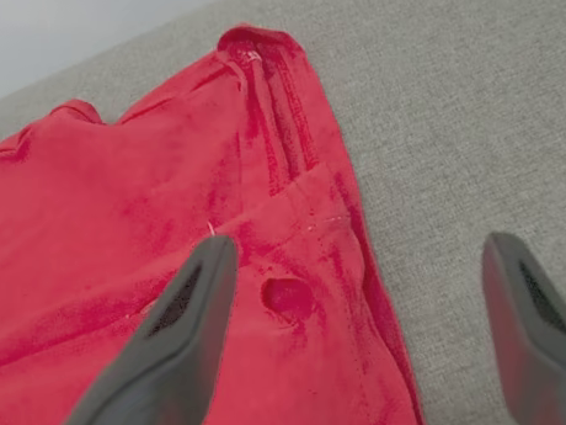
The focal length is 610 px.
**Which of the spot at (446, 118) or the spot at (305, 63) is the shorter distance from the camera?**
the spot at (446, 118)

**Need depth of the spot at (426, 221) from the camera. Say it as you would aloud.**
two hundred six millimetres

**Checking: how far is the spot at (377, 285) from my camera right now? Say it as you would aloud.**
one hundred ninety-four millimetres

**Is the camera more than 88 millimetres away from the spot at (537, 203)? (yes/no)**
yes

